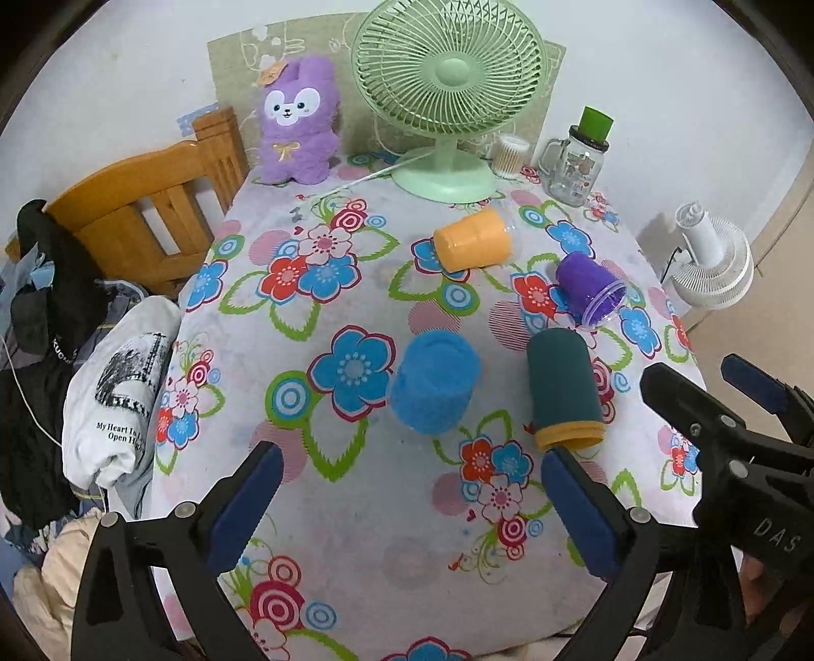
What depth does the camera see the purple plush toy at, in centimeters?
From where the picture was taken, the purple plush toy is about 33.8 cm away.

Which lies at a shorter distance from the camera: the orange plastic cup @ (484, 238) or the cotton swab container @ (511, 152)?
Looking at the orange plastic cup @ (484, 238) and the cotton swab container @ (511, 152), what sits nearer the lens is the orange plastic cup.

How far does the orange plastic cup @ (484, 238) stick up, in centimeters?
As it sits, the orange plastic cup @ (484, 238) is 6.5 cm tall.

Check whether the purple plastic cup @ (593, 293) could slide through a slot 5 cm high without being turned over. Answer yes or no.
No.

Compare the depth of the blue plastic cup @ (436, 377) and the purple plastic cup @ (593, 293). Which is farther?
Between the blue plastic cup @ (436, 377) and the purple plastic cup @ (593, 293), the object deeper in the scene is the purple plastic cup.

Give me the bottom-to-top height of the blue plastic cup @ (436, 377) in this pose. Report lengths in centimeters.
As it sits, the blue plastic cup @ (436, 377) is 8.0 cm tall.

